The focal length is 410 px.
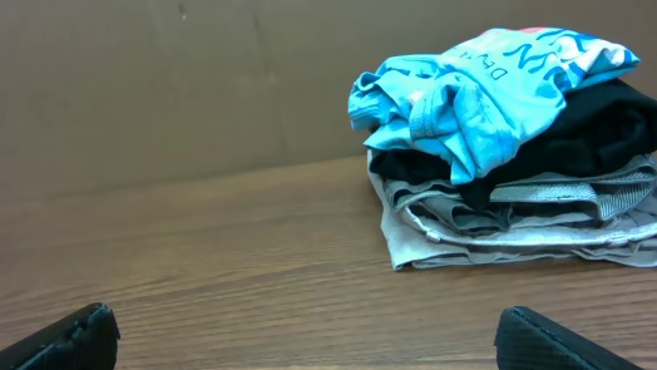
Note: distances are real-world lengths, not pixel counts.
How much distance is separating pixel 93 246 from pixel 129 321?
0.614ft

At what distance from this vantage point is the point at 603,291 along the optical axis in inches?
13.00

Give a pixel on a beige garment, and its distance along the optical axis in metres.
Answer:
[548, 216], 0.358 metres

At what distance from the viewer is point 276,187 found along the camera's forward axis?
23.15 inches

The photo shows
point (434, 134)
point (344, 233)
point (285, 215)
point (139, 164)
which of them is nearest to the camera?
point (434, 134)

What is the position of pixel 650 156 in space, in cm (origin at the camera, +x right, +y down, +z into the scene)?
(26.1, -2.4, 34.3)

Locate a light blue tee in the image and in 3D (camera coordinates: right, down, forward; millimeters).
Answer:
[479,85], at (128, -84, 351)

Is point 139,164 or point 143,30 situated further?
point 139,164

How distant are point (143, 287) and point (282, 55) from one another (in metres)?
0.361

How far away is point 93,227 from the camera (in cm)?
56.1

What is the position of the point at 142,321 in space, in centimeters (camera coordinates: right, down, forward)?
(-17.6, 12.9, 37.5)

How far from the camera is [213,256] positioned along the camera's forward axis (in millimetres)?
453

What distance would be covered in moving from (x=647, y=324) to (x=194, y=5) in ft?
1.945

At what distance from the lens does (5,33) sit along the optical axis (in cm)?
56.1

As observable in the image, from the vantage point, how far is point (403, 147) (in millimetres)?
375

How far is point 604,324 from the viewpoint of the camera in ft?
0.999

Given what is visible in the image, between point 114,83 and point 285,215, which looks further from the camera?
point 114,83

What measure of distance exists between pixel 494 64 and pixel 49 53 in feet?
1.992

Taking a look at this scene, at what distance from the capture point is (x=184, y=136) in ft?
2.088
